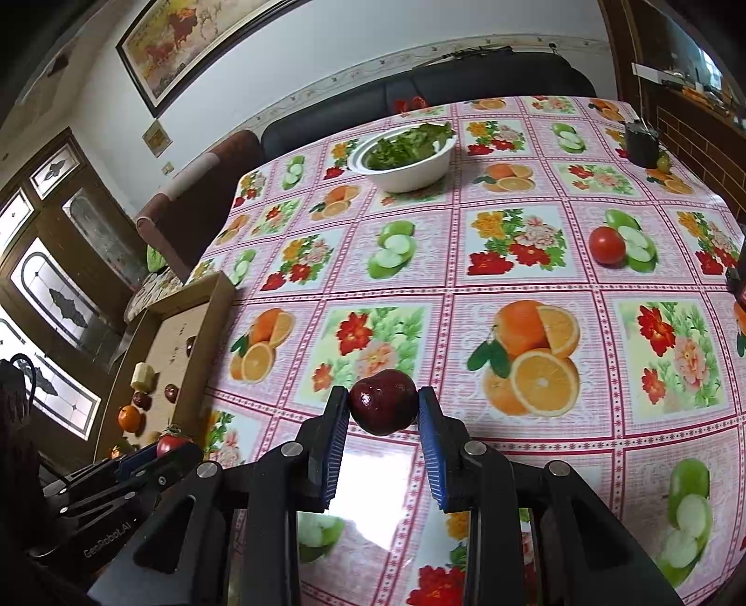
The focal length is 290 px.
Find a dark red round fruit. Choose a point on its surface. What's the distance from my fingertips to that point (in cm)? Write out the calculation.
Where the fingertips would meet: at (383, 400), depth ~ 12.9 cm
Dark red round fruit: at (384, 400), depth ~ 10.9 cm
Forward = object depth - fingertip depth = 10.9 - 12.9 = -2.0 cm
Right of the fingertips ~ 0.0 cm
Down from the fingertips ~ -0.5 cm
Total distance = sqrt(forward**2 + right**2 + down**2) = sqrt((-2.0)**2 + 0.0**2 + (-0.5)**2) = 2.1 cm
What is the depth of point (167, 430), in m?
0.143
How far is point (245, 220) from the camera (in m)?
0.499
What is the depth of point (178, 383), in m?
0.278
